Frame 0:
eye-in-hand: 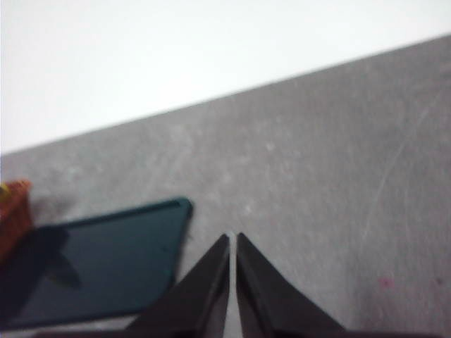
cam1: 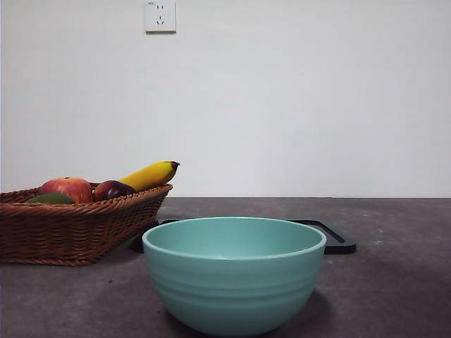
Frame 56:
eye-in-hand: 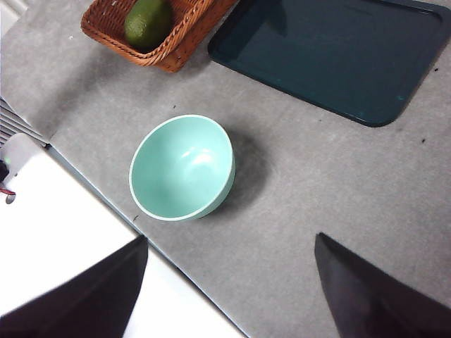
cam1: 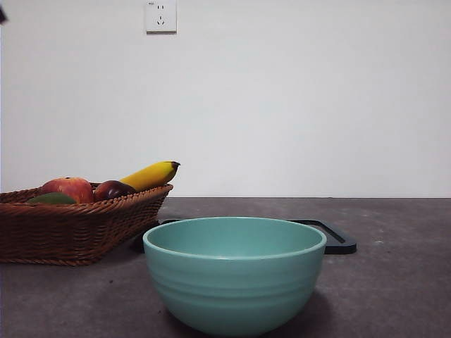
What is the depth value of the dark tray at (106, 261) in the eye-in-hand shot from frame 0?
~14.7 inches
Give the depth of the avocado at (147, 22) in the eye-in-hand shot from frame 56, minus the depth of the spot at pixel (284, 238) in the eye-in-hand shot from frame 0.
4.5 inches
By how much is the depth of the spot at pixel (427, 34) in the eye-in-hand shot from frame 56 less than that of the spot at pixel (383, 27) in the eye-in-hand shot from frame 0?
10.8 inches
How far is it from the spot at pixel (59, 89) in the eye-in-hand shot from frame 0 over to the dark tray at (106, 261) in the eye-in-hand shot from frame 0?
~22.3 inches
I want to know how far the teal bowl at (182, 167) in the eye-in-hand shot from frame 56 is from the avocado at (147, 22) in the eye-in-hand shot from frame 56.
~8.3 inches
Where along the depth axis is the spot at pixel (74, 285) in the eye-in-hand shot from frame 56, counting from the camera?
~3.3 inches
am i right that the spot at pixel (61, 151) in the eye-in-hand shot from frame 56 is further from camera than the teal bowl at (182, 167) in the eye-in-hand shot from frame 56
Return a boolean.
true
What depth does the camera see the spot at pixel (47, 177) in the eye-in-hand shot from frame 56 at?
~18.2 inches
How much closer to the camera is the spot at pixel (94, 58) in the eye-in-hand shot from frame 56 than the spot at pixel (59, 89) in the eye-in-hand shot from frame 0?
9.2 inches
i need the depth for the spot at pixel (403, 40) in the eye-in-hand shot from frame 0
~24.9 inches
